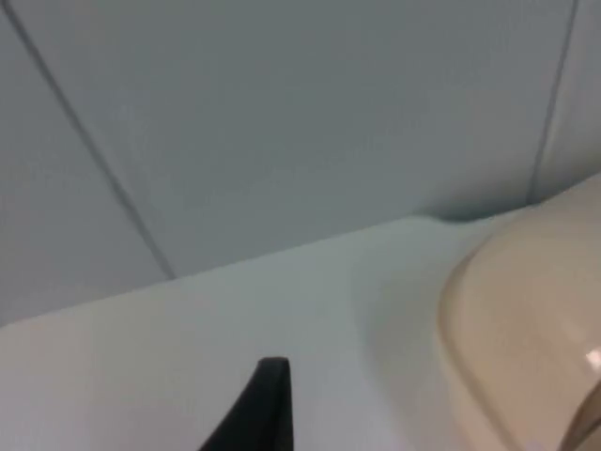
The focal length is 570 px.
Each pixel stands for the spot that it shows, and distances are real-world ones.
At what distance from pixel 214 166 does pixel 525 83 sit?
11.14 inches

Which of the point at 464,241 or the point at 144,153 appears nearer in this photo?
the point at 144,153

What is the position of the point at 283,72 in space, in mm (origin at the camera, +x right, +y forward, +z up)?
(-16, 447, 126)

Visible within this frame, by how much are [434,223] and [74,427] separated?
397 millimetres

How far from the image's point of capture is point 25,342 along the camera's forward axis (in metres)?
0.597

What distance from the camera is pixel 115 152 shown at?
47.3cm

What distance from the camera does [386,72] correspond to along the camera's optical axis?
46.9cm

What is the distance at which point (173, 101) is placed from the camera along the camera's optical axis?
0.446 meters

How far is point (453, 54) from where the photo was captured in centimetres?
46.7

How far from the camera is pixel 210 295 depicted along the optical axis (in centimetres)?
59.4

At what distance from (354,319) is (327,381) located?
67 mm

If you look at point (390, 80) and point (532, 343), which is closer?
point (532, 343)

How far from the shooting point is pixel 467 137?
55.1cm

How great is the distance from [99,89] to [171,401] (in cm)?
27.7

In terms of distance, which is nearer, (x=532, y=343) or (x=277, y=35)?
(x=532, y=343)

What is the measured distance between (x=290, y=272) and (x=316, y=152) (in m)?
0.136

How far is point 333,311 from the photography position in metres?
0.555

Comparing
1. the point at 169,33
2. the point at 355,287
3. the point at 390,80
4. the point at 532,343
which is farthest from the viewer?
the point at 355,287

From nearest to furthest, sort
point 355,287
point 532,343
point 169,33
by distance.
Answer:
point 532,343, point 169,33, point 355,287

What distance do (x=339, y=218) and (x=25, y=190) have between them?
0.297 m

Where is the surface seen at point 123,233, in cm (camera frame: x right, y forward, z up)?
(-17.3, 55.4, 0.2)

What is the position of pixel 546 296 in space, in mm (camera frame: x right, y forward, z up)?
(124, 299, -31)

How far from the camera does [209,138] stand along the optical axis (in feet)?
1.586
